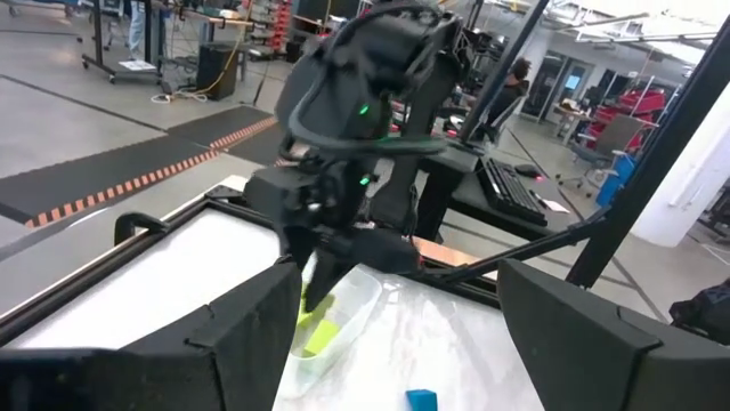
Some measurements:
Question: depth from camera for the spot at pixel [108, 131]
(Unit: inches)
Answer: About 107.3 in

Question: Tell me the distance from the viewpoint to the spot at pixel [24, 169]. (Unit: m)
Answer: About 2.060 m

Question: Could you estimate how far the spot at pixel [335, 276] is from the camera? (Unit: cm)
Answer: About 33.9 cm

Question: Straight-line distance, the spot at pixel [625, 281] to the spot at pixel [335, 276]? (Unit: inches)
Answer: About 124.7 in

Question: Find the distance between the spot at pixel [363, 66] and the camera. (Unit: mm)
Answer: About 268 mm

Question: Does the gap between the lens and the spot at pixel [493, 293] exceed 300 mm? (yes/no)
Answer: Yes

